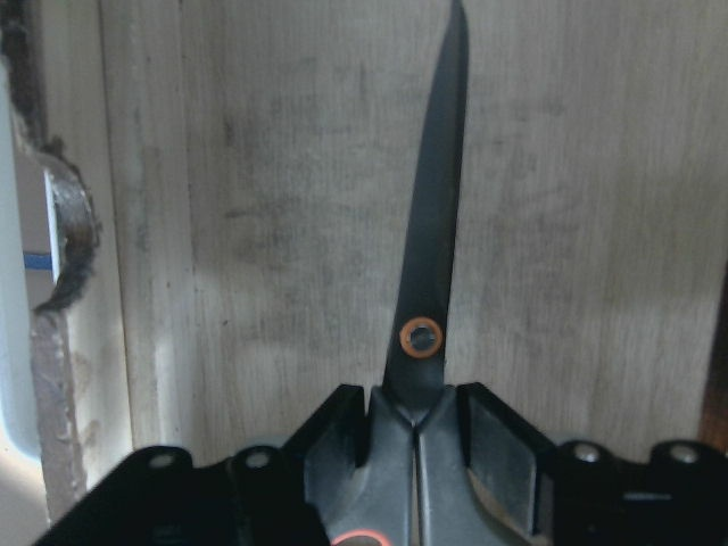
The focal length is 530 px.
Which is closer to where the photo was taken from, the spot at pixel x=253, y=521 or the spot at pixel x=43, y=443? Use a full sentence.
Of the two, the spot at pixel x=253, y=521 and the spot at pixel x=43, y=443, the one nearest the camera is the spot at pixel x=253, y=521.

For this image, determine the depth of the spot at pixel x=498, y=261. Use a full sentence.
Measured from the camera, the spot at pixel x=498, y=261 is 197 mm away.

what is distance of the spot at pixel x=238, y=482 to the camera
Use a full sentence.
Seen from the camera, the spot at pixel x=238, y=482 lies at a depth of 95 mm.

